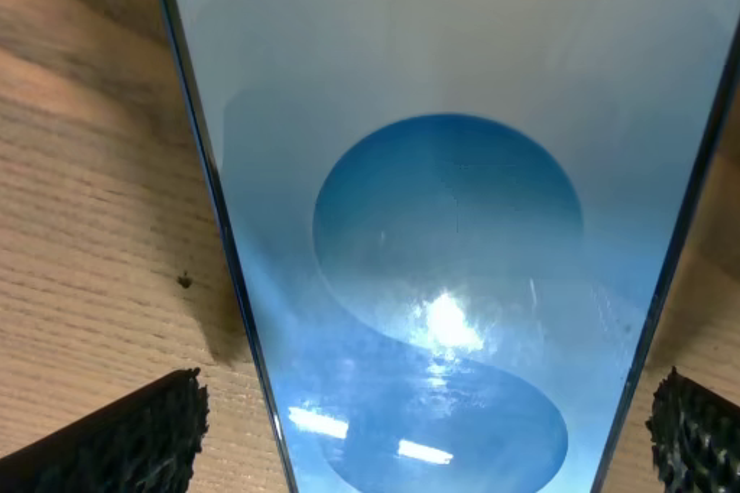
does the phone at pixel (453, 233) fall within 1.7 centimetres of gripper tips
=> no
